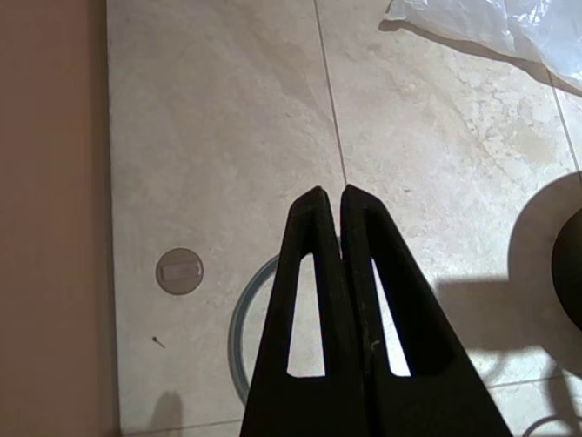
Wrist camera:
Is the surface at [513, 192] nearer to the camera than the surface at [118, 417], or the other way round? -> The surface at [118, 417]
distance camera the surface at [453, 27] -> 82.3 centimetres
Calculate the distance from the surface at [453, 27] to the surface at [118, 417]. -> 68.2 centimetres
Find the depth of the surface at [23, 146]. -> 50.0 centimetres
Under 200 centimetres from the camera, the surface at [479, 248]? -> Yes
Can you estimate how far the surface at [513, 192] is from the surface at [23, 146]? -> 57.9 centimetres
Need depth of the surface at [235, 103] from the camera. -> 78.5 centimetres
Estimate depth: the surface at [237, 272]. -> 70.9 centimetres
